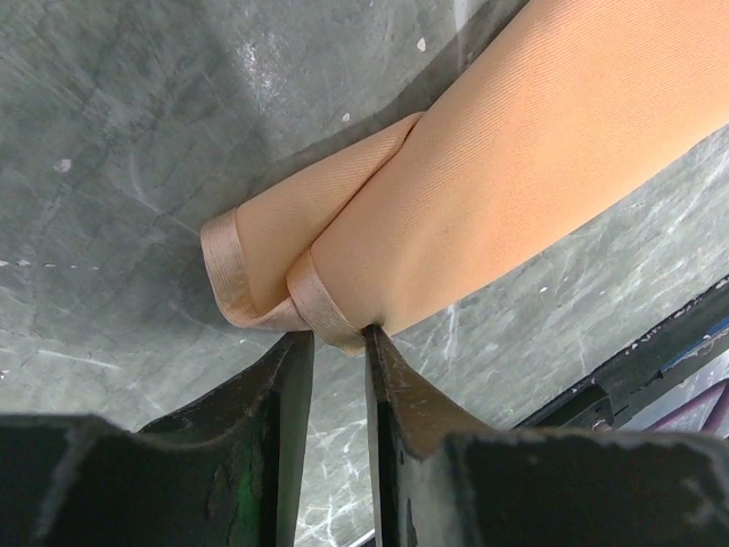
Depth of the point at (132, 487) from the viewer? Approximately 1.6 inches.
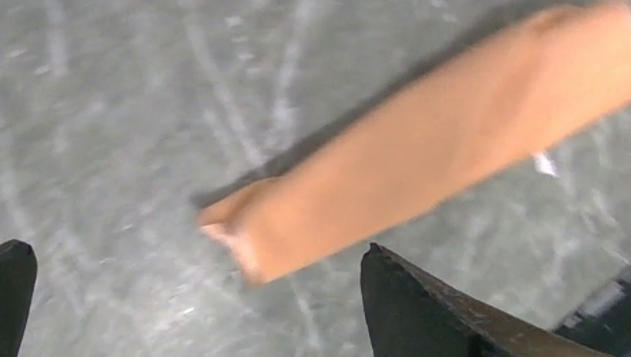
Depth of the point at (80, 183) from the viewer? Approximately 13.0 inches.
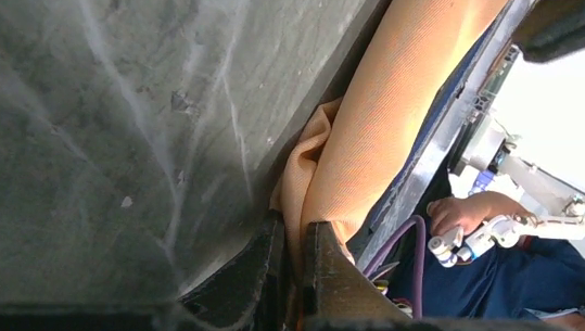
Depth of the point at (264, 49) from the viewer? Approximately 4.0 inches.
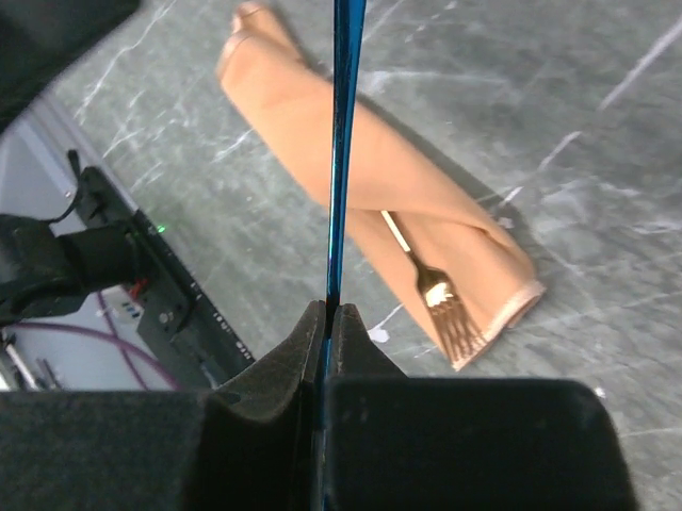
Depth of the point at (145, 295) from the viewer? Approximately 19.4 inches.
